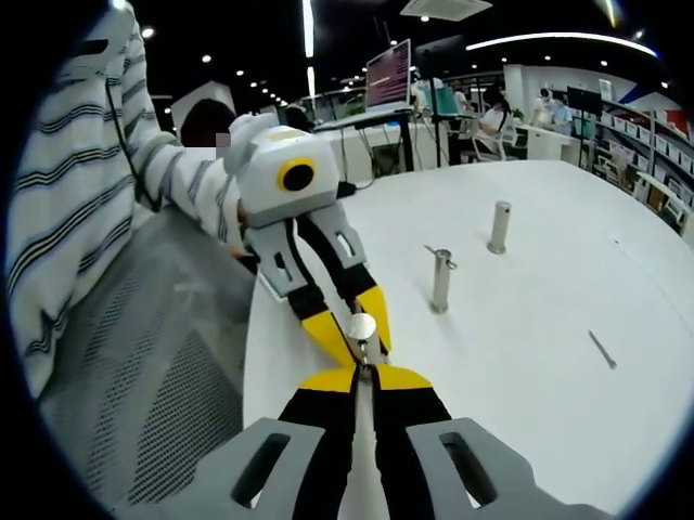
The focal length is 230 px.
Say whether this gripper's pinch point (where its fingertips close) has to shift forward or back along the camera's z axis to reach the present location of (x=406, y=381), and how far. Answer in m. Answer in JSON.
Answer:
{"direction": "back", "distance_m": 0.037}

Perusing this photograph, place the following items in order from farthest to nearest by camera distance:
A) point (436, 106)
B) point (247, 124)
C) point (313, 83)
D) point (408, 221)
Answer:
point (313, 83) → point (436, 106) → point (408, 221) → point (247, 124)

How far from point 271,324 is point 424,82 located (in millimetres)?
2088

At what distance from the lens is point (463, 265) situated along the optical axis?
0.813 ft

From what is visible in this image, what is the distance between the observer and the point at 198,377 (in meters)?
0.162

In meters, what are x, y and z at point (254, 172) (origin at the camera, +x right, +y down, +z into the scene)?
(-0.066, -0.058, 0.127)

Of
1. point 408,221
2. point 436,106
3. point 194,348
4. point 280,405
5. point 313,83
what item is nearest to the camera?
point 280,405

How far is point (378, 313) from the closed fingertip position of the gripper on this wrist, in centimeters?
4.2

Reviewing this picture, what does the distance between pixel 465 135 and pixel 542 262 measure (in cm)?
230.1

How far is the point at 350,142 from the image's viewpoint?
1646 mm

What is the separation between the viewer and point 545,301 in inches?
6.99

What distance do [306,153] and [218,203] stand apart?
133 mm

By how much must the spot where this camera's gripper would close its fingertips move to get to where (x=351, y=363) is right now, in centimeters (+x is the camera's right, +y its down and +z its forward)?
(-0.8, 0.1, 1.1)

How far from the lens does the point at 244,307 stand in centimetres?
26.6

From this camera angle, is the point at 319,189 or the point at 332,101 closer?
the point at 319,189

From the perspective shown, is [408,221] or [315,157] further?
[408,221]

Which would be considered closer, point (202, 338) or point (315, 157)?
point (315, 157)

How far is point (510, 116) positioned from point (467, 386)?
2.562m

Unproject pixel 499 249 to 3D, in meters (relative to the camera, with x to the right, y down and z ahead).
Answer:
(0.177, -0.018, 0.251)

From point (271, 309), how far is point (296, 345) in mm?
64

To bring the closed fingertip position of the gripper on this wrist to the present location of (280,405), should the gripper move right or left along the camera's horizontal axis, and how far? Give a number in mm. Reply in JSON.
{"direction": "left", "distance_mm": 66}

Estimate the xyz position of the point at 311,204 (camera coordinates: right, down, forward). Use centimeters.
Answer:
(-3.6, -4.6, 16.9)

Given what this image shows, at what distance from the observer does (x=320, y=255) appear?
0.189 m

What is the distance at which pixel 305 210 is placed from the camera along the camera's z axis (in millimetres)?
173

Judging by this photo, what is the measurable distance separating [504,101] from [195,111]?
2.454m

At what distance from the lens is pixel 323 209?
18.4cm

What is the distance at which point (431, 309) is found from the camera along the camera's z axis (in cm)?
20.8
